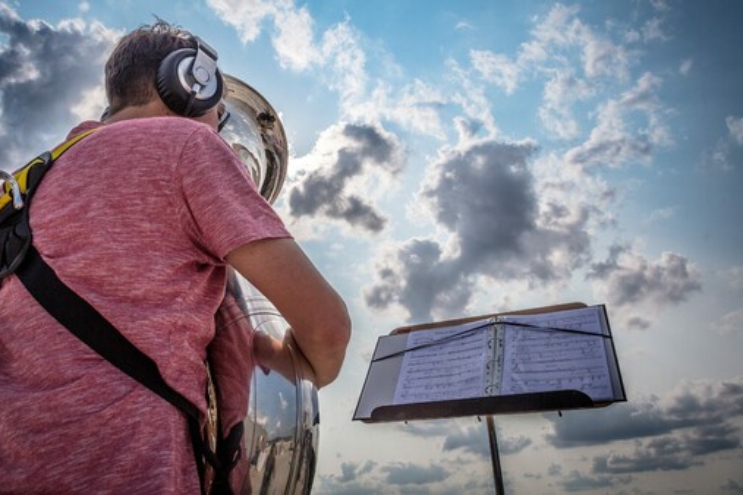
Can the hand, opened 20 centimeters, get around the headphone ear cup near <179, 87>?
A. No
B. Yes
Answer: B
